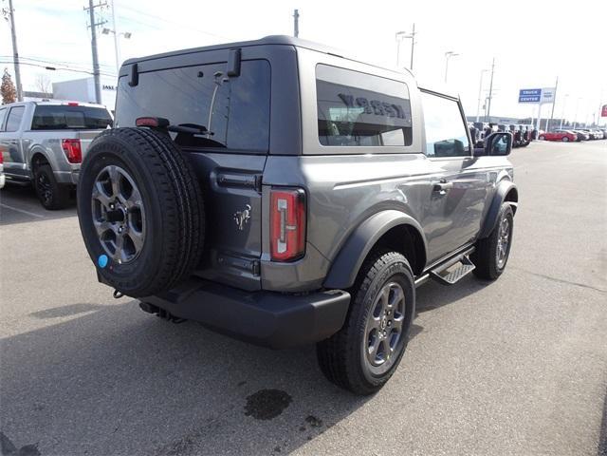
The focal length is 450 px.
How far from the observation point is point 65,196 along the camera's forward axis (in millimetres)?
8062

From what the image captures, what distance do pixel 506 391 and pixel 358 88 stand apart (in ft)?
6.97

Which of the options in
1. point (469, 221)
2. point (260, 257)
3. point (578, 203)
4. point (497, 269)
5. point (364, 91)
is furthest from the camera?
point (578, 203)

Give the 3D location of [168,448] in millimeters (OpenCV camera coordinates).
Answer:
(-695, 1133, 2299)

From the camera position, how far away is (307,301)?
7.52 ft

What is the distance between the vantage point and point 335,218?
2.39m

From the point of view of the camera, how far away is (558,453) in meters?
2.32

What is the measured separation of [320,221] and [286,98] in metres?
0.65

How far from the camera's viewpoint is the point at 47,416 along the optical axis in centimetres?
253

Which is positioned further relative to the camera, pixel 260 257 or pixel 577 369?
pixel 577 369

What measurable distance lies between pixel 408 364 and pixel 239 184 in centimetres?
180

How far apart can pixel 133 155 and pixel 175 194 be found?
0.30m

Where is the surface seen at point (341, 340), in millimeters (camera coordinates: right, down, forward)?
(219, 641, 2549)

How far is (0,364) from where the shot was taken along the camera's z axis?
3061 mm

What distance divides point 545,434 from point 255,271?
6.02ft

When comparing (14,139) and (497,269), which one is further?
(14,139)

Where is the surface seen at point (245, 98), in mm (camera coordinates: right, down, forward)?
(-314, -697, 2406)

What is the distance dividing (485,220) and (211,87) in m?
3.13

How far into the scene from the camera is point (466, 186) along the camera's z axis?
12.7ft

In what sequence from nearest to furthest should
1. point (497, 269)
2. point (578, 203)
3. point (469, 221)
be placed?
1. point (469, 221)
2. point (497, 269)
3. point (578, 203)

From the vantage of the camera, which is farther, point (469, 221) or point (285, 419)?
point (469, 221)

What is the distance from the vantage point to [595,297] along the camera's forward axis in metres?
4.50

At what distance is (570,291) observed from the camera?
4672mm
